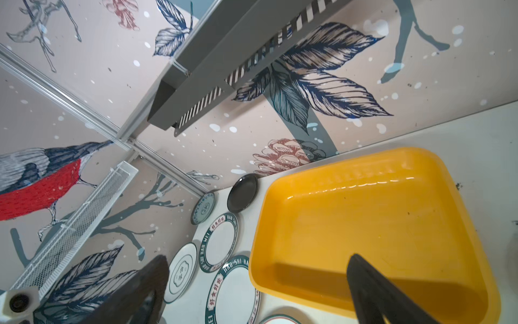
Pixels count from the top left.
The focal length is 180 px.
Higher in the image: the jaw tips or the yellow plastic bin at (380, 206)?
the yellow plastic bin at (380, 206)
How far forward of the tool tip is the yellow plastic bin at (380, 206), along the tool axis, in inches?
8.3 in
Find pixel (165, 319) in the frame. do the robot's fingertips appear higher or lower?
higher
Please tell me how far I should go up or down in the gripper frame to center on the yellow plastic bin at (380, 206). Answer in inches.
5.8 in down
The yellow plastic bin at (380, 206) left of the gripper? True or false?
false
